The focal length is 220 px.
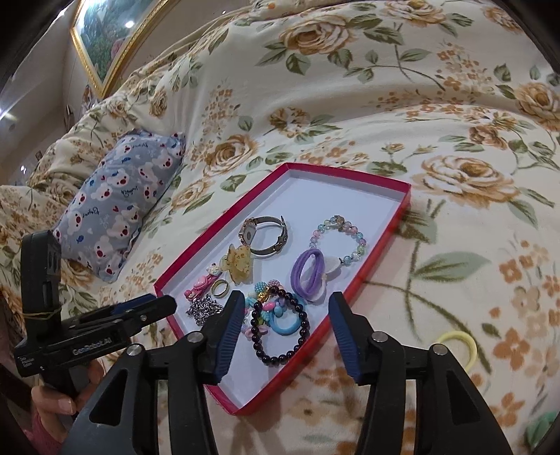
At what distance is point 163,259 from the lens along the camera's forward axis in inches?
14.85

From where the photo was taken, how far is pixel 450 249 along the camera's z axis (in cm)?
16.2

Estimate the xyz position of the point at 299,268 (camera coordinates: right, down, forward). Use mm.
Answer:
(14, 27, 198)

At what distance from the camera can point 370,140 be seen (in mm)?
339

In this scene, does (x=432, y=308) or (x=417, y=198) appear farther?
(x=417, y=198)

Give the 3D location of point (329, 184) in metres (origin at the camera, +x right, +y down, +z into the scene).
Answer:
(0.066, -0.082, 0.305)

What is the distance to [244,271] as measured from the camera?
229mm

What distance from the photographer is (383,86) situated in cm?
33.6

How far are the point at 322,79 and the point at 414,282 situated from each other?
45.4 centimetres

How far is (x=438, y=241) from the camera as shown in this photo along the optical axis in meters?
0.175

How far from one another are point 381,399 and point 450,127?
0.436 metres

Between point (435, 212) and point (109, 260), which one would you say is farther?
point (109, 260)

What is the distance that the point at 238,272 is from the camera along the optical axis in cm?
23.5

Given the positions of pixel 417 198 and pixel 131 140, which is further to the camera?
pixel 131 140

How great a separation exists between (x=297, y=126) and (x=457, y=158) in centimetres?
36.1

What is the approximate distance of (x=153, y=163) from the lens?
1.906 feet

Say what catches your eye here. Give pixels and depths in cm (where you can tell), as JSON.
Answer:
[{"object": "purple hair tie", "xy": [308, 273]}, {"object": "blue teddy-bear pillow", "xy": [119, 203], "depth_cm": 48.6}, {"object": "pastel bead bracelet", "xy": [338, 238]}, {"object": "black bead bracelet", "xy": [280, 329]}]

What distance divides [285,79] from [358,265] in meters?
0.460
